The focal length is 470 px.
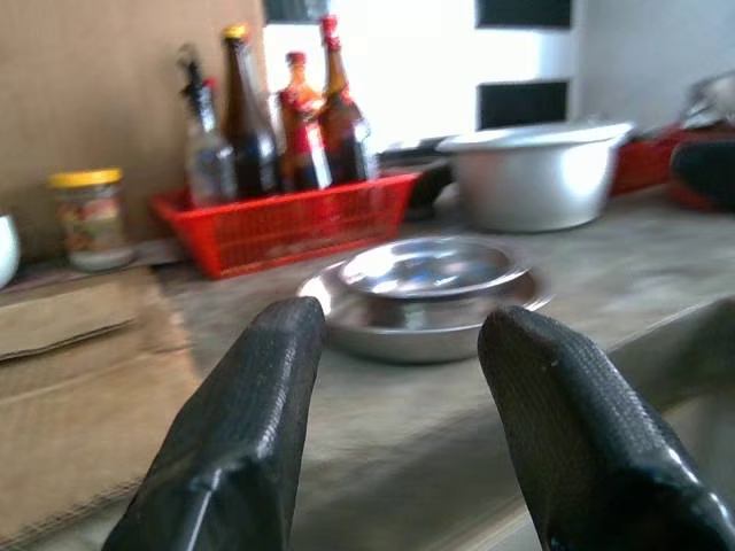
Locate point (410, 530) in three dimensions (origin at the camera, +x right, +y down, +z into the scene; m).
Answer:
(0.020, 0.137, 0.250)

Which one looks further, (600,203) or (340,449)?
(600,203)

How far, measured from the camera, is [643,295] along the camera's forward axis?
381mm

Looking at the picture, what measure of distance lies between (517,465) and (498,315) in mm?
29

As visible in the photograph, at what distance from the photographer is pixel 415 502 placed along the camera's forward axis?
0.805 ft

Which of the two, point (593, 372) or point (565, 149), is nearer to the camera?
point (593, 372)

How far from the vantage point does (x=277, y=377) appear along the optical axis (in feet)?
0.219

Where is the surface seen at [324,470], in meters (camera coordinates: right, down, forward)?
(-0.024, 0.095, 0.227)

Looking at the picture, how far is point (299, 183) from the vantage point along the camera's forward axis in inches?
23.14

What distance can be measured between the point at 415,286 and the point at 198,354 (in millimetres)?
183

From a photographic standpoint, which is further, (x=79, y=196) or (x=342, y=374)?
(x=79, y=196)

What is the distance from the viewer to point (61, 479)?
222 mm

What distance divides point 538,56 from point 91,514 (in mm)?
1068

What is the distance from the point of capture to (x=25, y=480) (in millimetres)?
225

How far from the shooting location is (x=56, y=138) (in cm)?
60.4

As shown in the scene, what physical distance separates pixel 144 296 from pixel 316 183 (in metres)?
0.239

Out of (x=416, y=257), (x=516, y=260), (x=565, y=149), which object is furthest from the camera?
(x=565, y=149)

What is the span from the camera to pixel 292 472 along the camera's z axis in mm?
69

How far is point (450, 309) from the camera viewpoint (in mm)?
322

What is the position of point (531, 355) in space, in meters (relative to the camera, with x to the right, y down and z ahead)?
(0.026, 0.013, 0.077)

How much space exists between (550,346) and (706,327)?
0.361 m

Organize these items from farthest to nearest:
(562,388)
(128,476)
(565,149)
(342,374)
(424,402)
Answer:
1. (565,149)
2. (342,374)
3. (424,402)
4. (128,476)
5. (562,388)

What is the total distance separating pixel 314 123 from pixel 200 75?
0.139 metres
